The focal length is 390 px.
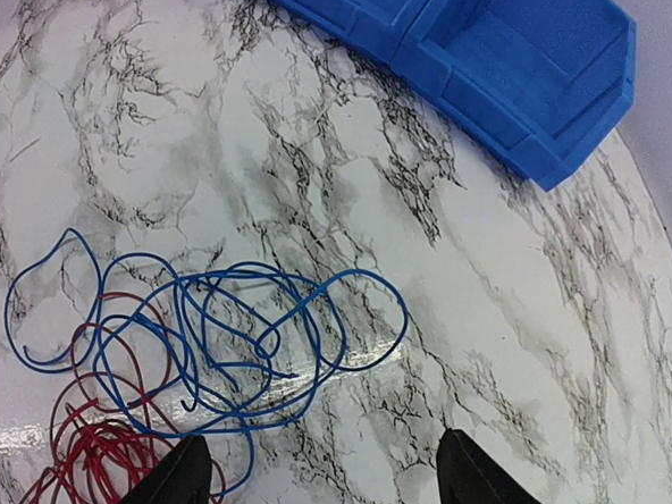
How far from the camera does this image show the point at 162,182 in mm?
224

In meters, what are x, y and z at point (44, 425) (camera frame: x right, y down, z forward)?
(-0.160, 0.096, 0.159)

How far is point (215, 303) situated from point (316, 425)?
0.087m

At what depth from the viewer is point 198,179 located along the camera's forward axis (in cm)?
23.0

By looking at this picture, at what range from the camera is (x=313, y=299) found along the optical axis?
0.727 ft

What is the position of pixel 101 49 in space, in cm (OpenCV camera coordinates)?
(-18.9, -16.6, 24.9)

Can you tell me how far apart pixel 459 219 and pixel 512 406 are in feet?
0.436

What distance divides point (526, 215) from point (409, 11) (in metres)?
0.175

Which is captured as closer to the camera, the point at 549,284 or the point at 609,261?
the point at 549,284

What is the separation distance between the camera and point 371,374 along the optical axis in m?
0.214

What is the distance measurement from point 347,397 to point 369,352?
0.029 m

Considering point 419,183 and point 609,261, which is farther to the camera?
point 609,261

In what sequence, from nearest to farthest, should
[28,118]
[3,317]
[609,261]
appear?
[3,317], [28,118], [609,261]

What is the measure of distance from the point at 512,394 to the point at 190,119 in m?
0.283

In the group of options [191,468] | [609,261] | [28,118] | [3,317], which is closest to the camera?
[191,468]

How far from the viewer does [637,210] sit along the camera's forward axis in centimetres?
33.1

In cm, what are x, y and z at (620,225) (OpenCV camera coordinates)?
(27.8, -2.7, 31.4)

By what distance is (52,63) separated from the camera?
23.6 centimetres

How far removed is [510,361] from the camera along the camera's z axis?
237 millimetres

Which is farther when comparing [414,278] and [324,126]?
[324,126]

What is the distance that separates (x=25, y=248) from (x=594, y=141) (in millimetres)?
374

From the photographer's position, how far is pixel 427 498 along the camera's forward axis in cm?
19.5

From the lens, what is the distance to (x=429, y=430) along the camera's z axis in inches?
8.26
